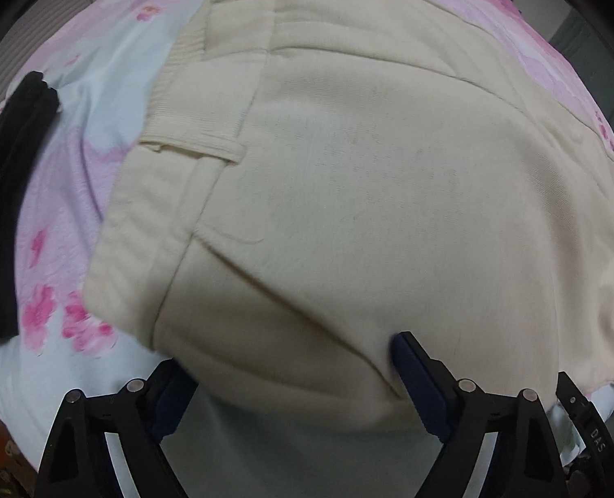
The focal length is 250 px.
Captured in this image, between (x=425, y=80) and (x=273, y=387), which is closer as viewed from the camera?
(x=273, y=387)

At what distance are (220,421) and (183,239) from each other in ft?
0.25

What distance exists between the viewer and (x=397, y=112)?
10.0 cm

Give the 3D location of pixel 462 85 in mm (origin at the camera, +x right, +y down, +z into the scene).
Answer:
(91, -98, 103)

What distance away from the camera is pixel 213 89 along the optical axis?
0.10 m

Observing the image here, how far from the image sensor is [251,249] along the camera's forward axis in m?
0.09

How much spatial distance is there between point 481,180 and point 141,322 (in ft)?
0.54

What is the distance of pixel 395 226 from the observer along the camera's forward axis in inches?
3.72

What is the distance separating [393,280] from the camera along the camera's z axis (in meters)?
0.09

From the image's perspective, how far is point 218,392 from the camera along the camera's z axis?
7.9cm

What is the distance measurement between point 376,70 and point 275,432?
0.570ft

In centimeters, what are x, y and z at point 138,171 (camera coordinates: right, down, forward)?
(-7.0, -3.4, 8.4)

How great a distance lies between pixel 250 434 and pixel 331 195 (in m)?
0.10

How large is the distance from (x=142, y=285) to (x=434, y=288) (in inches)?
4.46

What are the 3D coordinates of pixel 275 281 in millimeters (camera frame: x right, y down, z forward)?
(-11, 11, 85)

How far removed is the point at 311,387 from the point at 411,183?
9.1cm

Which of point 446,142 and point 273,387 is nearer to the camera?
point 273,387

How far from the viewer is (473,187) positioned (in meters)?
0.10

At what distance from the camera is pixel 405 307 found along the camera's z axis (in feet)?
0.29

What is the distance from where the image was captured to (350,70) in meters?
0.10
